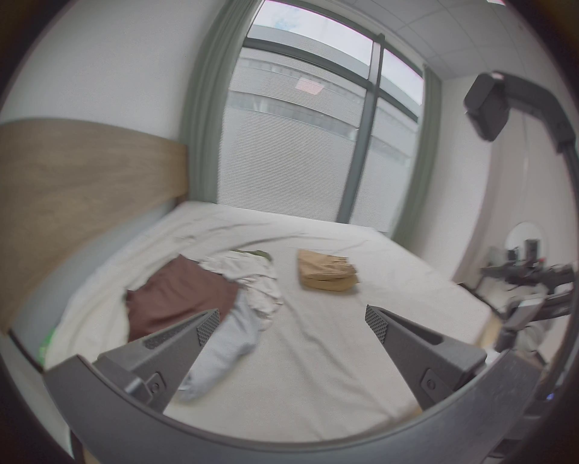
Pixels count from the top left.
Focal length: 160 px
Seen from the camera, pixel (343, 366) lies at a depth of 1.0 feet.
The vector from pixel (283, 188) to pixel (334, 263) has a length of 3.4 feet.
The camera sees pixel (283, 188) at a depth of 4.9 feet.
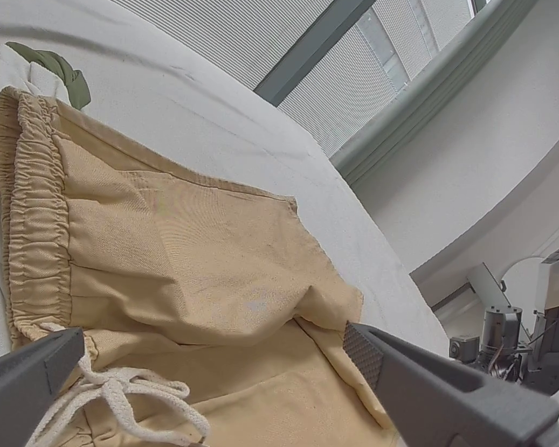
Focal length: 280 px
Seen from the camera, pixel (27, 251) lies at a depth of 0.3 feet.
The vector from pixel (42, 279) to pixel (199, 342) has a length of 0.3 feet.
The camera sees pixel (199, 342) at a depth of 0.5 feet.
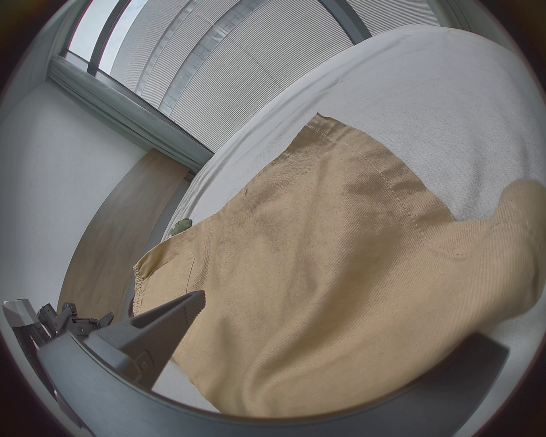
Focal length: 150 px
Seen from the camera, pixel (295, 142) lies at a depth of 0.5 feet.
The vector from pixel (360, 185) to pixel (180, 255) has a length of 0.8 feet.
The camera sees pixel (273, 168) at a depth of 0.6 feet.
